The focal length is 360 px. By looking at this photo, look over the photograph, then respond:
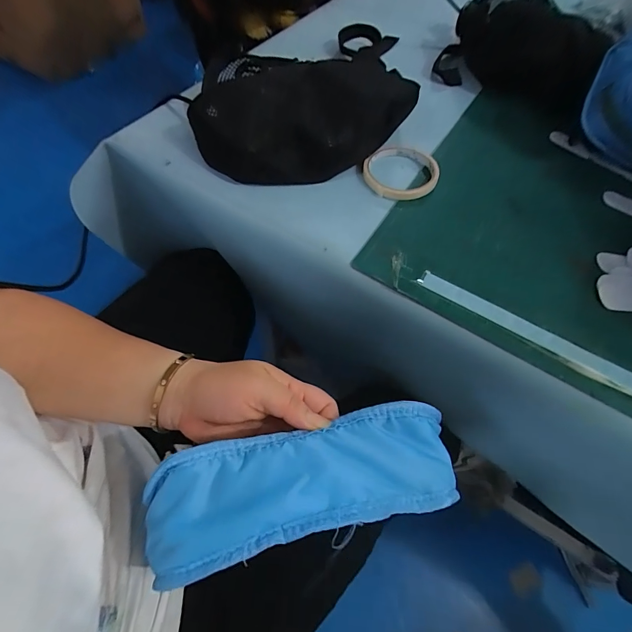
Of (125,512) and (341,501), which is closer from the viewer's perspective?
(341,501)

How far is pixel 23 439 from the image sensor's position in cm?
20.2

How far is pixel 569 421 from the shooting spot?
1.170 ft

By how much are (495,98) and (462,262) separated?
33.6 centimetres

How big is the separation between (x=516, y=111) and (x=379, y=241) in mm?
331

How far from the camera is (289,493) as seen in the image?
0.23 m

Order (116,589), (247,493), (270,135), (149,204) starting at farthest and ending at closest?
(149,204)
(270,135)
(116,589)
(247,493)

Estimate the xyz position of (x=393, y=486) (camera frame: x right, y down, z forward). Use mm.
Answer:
(52, 115, 247)

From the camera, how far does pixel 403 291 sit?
0.35 m

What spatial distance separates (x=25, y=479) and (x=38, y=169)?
2.08 m

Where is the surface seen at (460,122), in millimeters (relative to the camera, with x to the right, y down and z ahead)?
(204, -273, 514)

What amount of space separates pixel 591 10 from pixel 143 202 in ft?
2.78

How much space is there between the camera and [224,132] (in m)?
0.39

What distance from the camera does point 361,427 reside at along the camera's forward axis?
259 millimetres

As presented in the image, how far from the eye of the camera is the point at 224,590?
1.277ft

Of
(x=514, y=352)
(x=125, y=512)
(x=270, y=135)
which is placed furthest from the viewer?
(x=270, y=135)

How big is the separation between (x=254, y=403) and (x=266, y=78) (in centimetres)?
34.5

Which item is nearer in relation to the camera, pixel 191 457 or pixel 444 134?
pixel 191 457

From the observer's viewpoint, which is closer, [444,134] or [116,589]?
[116,589]

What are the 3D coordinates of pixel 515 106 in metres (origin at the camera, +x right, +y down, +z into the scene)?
(0.289, -0.304, 0.529)

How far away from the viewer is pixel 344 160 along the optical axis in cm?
41.7

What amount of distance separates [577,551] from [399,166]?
92.9 centimetres

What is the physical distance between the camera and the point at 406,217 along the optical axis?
1.341ft
